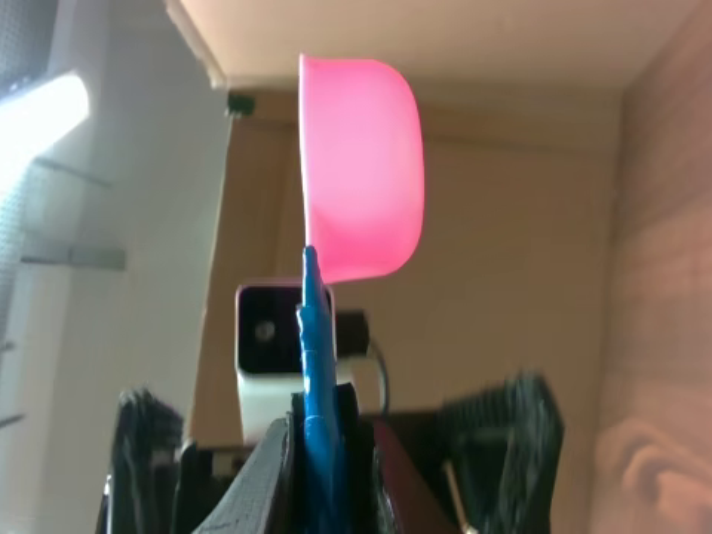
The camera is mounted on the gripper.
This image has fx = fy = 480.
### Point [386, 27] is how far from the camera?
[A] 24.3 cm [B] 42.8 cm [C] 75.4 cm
C

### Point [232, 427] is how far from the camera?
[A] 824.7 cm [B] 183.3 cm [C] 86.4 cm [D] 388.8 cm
C

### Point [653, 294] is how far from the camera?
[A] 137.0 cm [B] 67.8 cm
B

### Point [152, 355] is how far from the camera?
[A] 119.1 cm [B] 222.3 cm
B

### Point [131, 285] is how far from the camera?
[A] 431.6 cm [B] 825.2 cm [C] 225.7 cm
C

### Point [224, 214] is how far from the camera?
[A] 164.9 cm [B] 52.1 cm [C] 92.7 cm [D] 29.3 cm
C

